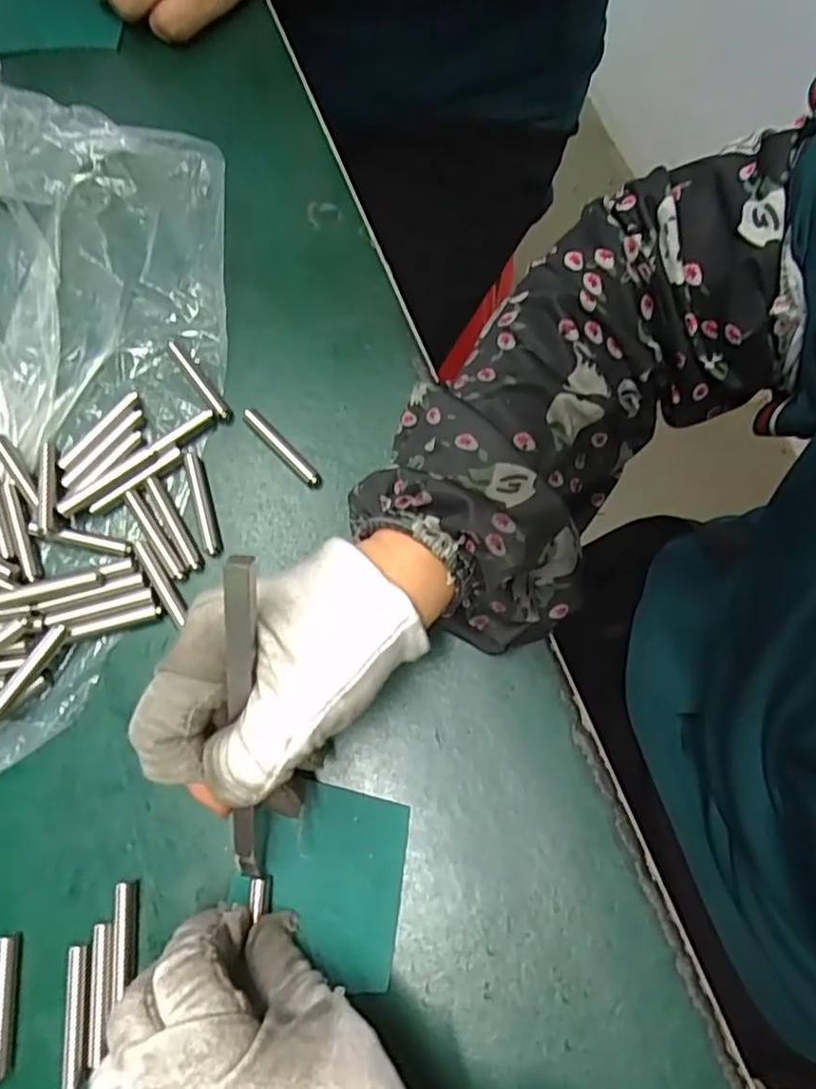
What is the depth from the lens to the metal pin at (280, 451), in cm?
30.5
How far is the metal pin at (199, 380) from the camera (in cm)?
31.5
